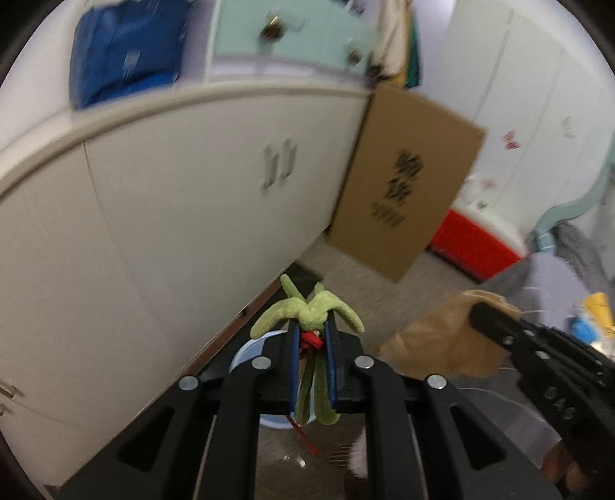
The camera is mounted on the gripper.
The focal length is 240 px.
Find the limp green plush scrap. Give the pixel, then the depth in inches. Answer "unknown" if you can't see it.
<308, 312>, 4.2 inches

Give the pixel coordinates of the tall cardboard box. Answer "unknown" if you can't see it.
<404, 181>

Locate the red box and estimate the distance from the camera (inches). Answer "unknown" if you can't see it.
<477, 242>, 44.2 inches

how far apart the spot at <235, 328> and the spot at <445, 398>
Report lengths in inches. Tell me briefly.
Roughly 33.8 inches.

